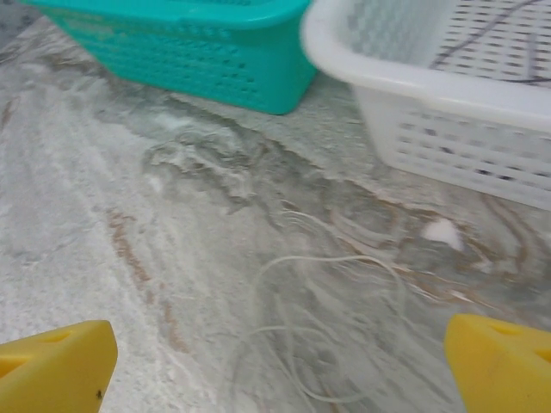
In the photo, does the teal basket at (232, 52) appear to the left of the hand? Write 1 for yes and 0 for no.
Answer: 1
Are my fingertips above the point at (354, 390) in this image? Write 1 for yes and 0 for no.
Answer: 1.
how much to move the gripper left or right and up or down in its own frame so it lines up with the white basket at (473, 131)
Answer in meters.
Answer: 0.085 m right, 0.040 m up.
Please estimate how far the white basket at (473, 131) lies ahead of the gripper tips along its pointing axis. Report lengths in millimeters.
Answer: 75 mm.
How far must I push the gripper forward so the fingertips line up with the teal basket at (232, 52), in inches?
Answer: 5.9 in.
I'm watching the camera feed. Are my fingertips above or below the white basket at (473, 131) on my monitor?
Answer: Below.
